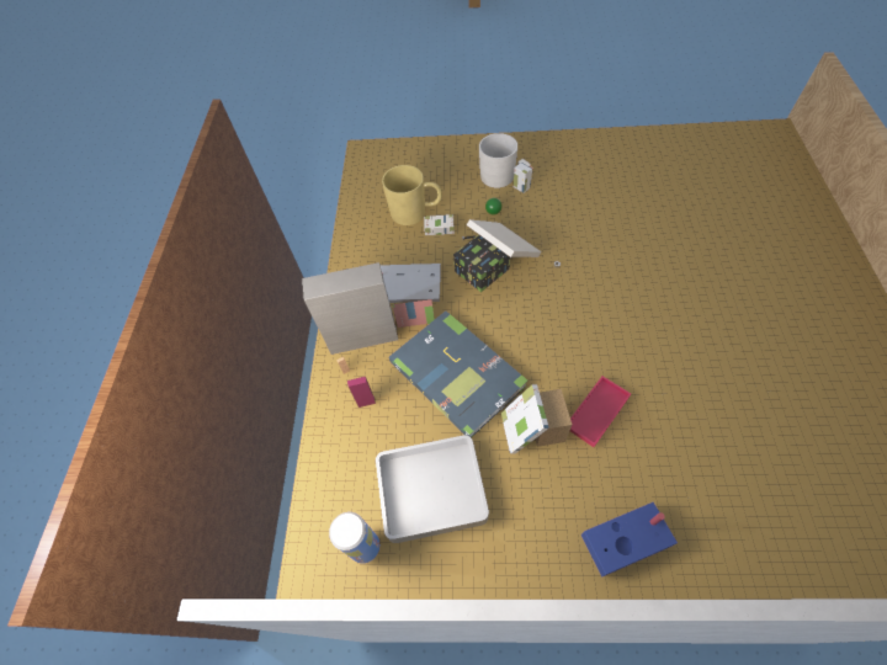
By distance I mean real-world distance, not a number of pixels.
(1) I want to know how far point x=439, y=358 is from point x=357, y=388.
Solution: 0.18 m
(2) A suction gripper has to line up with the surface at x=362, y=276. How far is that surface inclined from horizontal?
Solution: 0 degrees
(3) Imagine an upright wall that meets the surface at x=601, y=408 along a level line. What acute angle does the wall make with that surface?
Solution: 90 degrees
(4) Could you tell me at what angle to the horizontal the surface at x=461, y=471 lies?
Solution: 0 degrees
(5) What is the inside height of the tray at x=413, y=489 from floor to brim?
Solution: 0.03 m
